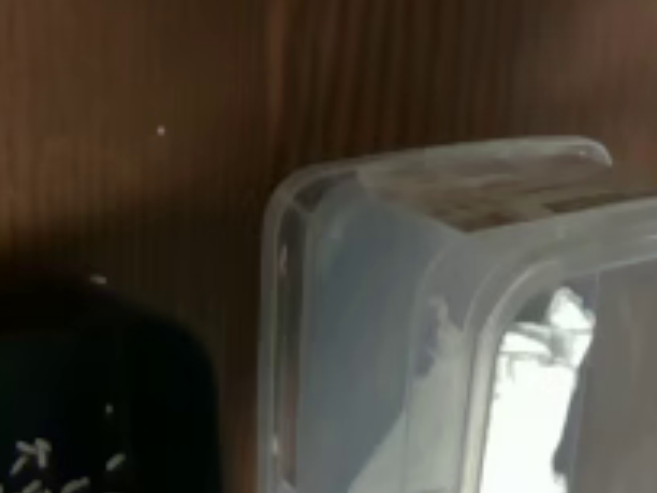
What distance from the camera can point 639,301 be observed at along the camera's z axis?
1.148 feet

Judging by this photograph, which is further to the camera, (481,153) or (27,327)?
(481,153)

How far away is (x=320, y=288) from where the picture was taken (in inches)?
12.94

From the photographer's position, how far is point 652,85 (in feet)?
1.281

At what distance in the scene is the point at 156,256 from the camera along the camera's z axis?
30.9cm

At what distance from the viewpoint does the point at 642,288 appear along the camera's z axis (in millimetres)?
347

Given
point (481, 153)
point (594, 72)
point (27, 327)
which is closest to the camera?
point (27, 327)

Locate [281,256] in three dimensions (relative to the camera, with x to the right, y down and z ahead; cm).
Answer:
(-1.3, 0.3, 32.5)

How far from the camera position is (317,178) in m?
0.322

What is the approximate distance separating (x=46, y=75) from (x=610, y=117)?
7.98 inches

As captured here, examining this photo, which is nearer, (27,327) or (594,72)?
(27,327)

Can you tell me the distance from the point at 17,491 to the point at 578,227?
0.173 m

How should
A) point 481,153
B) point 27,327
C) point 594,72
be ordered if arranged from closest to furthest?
point 27,327 → point 481,153 → point 594,72

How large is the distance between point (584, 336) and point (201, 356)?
5.21 inches

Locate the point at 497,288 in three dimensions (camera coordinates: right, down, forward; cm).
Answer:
(3.9, 1.0, 24.0)

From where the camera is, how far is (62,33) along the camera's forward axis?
0.278 m

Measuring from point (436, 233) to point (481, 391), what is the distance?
4.6 cm

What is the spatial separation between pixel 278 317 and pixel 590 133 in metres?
0.138

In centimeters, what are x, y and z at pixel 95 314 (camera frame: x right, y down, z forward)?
(-5.9, 1.8, 29.1)

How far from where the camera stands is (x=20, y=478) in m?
0.307

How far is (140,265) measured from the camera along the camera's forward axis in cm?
30.7

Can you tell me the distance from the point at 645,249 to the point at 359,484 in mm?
139
